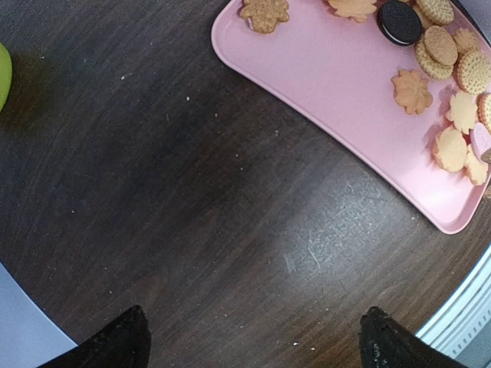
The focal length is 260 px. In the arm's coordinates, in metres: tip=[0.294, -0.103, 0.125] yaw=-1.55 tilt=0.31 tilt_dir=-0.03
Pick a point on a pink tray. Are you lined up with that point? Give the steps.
Pink tray: pixel (330, 65)
Going straight down, the gripper lands at: (252, 240)
Gap right in the picture ≈ 0.064 m
Gap up in the picture ≈ 0.146 m
Picture right, in the arm's axes = (cos(yaw), sin(yaw)) = (cos(-1.55), sin(-1.55)) = (0.021, -1.000)
Picture up, in the arm's axes = (-sin(yaw), cos(yaw)) = (1.000, 0.021)
Move = gap right × picture right + gap up × picture up = 0.064 × (0.021, -1.000) + 0.146 × (1.000, 0.021) = (0.147, -0.061) m
Target = tip + move = (0.294, -0.103) + (0.147, -0.061) = (0.441, -0.164) m
Distance to move = √(0.147² + (-0.061)²) = 0.159 m
Lined up (within 0.02 m)? 0.159 ≥ 0.02, so no
